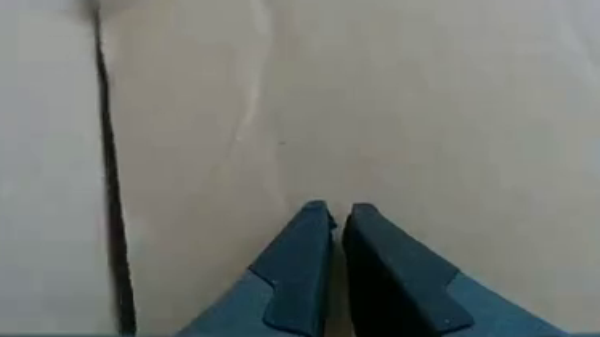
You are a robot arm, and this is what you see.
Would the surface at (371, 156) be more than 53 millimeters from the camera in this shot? yes
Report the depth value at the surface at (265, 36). The camera is 135 millimeters from the surface at (265, 36).
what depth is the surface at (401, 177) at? Close to 120 millimeters.
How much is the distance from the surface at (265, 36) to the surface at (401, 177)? Straight line: 51 millimeters.
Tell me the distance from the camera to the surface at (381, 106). I'd estimate 127 millimeters.
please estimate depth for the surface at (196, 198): Its depth is about 119 millimeters.
